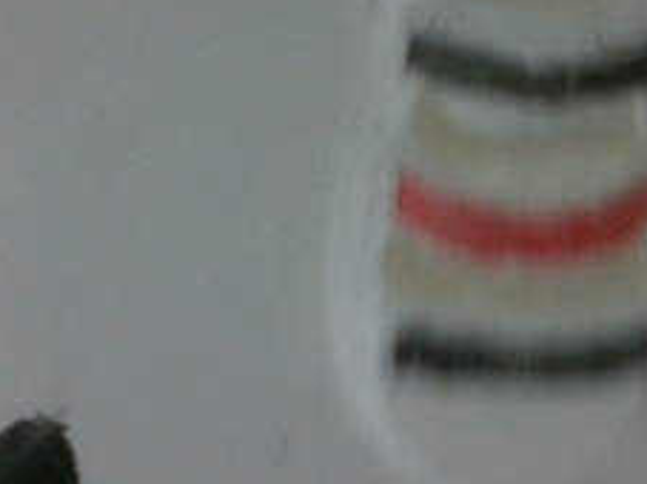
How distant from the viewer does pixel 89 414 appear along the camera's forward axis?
217 mm

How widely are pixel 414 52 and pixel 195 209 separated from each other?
0.151 feet

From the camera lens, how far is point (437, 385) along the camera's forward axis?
21.6 centimetres

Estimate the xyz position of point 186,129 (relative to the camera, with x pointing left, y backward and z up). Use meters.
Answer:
(0.023, -0.217, 0.019)

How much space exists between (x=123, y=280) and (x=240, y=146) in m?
0.030

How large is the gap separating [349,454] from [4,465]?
11.6cm

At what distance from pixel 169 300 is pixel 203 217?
15 mm

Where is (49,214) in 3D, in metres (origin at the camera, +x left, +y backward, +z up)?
(0.045, -0.216, 0.005)

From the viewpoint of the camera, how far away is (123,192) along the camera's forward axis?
0.217 meters

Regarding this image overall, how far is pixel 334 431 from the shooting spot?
219 mm

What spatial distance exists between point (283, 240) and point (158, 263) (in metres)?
0.021

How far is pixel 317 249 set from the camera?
218 mm

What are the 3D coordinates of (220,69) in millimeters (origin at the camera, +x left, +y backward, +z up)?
(17, -217, 29)

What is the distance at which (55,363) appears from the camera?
0.217m

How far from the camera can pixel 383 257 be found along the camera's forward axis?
206mm

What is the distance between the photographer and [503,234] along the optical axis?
20.0 cm

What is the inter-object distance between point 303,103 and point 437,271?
0.125 ft

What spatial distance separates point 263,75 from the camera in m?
0.217
